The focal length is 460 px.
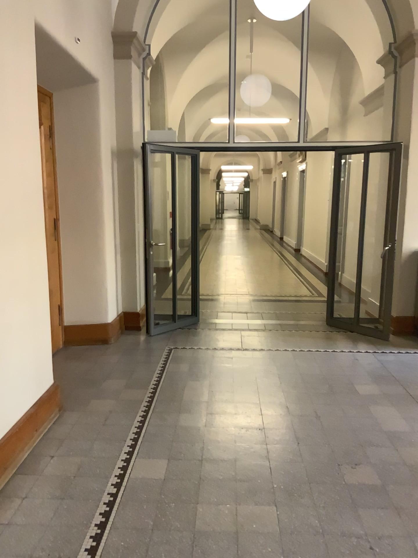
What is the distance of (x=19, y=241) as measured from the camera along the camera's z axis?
279 cm

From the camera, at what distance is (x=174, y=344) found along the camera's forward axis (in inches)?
190

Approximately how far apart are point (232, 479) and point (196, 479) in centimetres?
20

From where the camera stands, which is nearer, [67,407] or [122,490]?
[122,490]

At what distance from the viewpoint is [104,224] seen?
488 cm

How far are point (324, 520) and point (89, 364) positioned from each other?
267 cm

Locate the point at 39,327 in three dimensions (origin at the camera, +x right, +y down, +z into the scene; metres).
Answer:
(-1.08, 0.35, 2.96)

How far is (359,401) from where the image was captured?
356 centimetres

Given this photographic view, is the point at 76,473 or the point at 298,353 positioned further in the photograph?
the point at 298,353

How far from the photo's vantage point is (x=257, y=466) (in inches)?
106

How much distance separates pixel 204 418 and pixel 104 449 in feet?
2.43

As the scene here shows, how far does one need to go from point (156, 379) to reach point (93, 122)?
8.46 ft

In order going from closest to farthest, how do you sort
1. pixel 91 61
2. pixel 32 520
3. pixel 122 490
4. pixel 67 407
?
1. pixel 32 520
2. pixel 122 490
3. pixel 67 407
4. pixel 91 61

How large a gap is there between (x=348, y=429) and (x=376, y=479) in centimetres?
57

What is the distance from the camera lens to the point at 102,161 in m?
4.80

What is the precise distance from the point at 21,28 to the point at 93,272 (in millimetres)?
2593

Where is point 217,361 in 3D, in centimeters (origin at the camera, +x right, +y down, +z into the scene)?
(9, 84, 436)

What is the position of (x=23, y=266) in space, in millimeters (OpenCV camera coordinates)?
(-1121, -42, 2826)

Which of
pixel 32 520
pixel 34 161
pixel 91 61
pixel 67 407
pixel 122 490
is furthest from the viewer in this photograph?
pixel 91 61

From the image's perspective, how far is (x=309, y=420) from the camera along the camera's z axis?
127 inches

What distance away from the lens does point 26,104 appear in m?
2.72

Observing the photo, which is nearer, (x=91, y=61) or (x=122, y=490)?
(x=122, y=490)

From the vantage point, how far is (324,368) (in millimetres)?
4211
